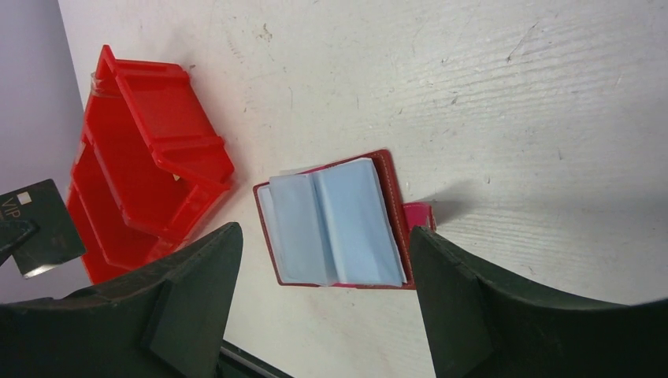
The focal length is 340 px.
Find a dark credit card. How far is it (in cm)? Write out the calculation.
Pixel: (33, 204)
Edges: (21, 188), (55, 266)
Size in pixels = sqrt((55 - 21)^2 + (266 - 188)^2) = 85 px
Actual size ≈ 8.5 cm
Distance = focal length * actual size / size in pixels = 340 * 8.5 / 85 = 34.0 cm
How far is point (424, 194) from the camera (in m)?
0.233
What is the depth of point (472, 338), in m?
0.085
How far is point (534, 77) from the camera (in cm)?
17.9
